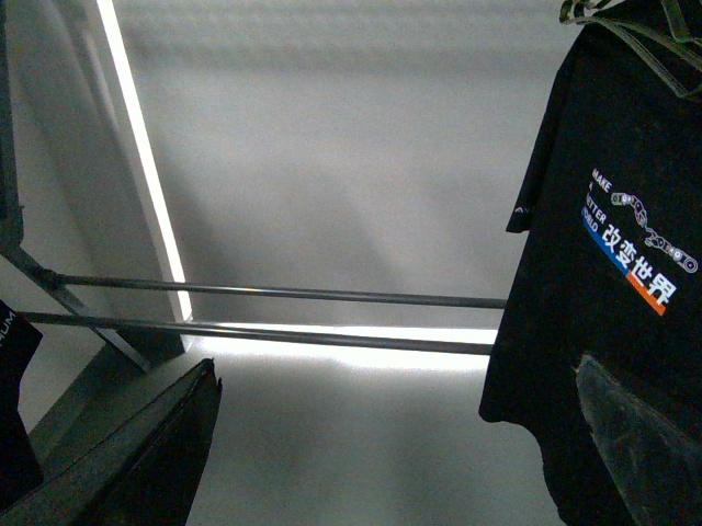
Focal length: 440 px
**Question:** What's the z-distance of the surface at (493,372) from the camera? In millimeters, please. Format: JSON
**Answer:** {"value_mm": 832}

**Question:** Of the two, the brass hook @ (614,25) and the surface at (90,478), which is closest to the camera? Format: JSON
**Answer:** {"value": "surface at (90,478)"}

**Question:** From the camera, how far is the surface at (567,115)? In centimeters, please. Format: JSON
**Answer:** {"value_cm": 63.9}

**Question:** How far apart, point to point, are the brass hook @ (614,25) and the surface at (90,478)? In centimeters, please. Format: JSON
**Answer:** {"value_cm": 57.6}

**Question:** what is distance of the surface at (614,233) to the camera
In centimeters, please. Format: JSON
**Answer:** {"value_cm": 57.4}

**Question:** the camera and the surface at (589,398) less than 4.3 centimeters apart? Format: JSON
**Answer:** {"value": false}

